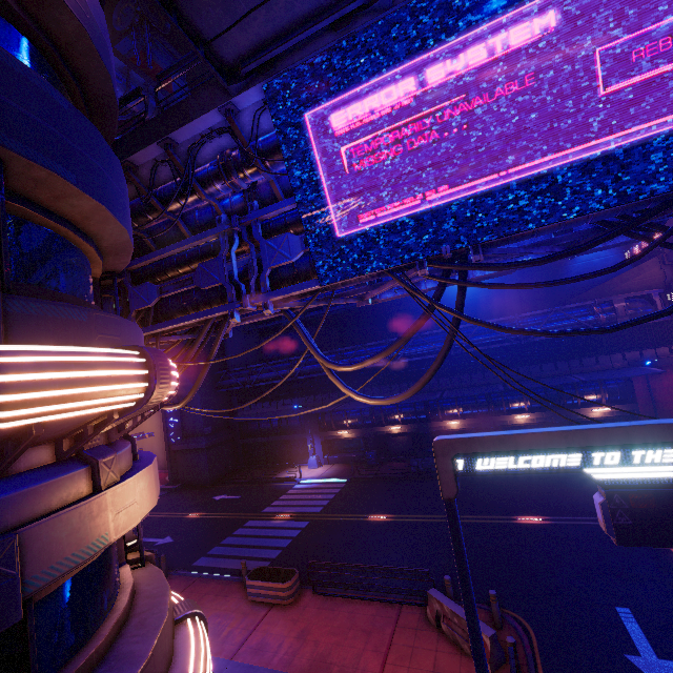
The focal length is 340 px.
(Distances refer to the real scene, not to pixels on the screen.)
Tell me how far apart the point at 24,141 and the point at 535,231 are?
27.8ft

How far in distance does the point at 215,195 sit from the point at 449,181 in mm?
6559

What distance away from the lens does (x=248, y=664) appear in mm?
10680

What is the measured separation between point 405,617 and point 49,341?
1354 cm

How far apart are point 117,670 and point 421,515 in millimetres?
17767

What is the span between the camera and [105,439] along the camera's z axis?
5.02 m

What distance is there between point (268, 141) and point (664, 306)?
29.9 metres

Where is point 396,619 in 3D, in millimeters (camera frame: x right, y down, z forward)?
(2071, 9705, 11523)

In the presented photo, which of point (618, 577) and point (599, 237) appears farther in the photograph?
point (618, 577)

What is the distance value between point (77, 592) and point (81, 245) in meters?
5.08

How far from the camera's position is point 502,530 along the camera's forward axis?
1630cm

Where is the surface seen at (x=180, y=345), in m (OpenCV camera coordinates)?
(-15.14, 0.87, 32.62)

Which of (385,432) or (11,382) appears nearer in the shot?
(11,382)

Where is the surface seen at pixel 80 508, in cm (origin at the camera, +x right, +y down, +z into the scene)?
(-292, 196, 384)

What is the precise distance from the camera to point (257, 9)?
6.33 meters

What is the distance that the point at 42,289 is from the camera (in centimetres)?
443

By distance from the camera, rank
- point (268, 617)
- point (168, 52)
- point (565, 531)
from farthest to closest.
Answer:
point (168, 52) > point (565, 531) > point (268, 617)

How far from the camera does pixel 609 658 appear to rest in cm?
916

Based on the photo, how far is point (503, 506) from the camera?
61.4ft

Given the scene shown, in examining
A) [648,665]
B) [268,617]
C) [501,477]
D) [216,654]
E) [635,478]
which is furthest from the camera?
[501,477]

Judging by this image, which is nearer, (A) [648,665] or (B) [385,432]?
(A) [648,665]

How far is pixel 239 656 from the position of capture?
36.3ft

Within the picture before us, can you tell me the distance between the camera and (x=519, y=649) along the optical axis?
31.7ft
